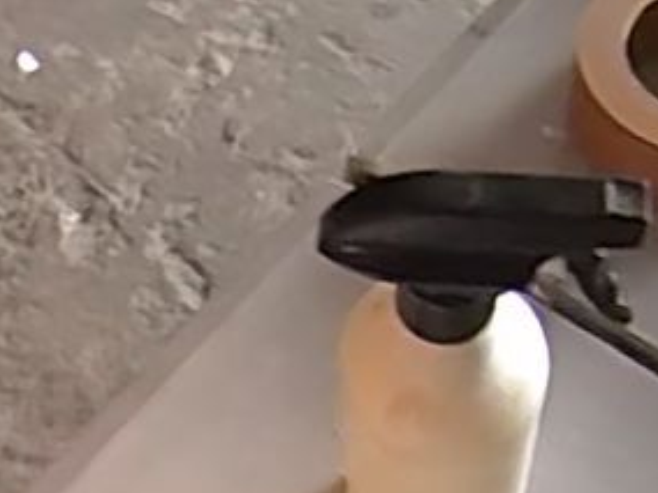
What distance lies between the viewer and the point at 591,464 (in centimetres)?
58.6

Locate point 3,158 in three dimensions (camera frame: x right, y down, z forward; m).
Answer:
(-0.338, -0.093, 1.560)

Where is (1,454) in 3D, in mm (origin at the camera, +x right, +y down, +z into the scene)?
(-297, 190, 1370)

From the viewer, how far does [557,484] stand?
583mm

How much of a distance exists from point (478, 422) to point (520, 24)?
1.045 ft

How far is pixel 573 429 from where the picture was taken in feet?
1.962

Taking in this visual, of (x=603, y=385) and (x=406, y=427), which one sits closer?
(x=406, y=427)

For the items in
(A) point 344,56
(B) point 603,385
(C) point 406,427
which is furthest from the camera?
(A) point 344,56

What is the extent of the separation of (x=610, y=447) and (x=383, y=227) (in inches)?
9.45

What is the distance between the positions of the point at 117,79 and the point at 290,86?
0.622 feet

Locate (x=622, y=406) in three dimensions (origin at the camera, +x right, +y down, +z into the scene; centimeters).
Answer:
(12.4, 6.8, 60.5)

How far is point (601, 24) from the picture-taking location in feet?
2.133

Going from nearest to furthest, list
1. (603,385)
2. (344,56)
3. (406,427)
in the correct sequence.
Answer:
1. (406,427)
2. (603,385)
3. (344,56)

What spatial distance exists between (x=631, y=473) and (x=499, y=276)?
0.218 meters

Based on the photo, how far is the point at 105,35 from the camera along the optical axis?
1.638m

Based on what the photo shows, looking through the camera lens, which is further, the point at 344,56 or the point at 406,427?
the point at 344,56

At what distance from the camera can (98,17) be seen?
165.4cm

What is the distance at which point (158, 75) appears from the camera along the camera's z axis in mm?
1607

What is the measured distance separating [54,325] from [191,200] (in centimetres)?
19.3

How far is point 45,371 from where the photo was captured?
4.613 ft

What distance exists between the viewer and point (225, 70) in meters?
1.621

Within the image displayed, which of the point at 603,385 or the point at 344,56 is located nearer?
the point at 603,385

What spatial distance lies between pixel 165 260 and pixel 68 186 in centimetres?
14.0
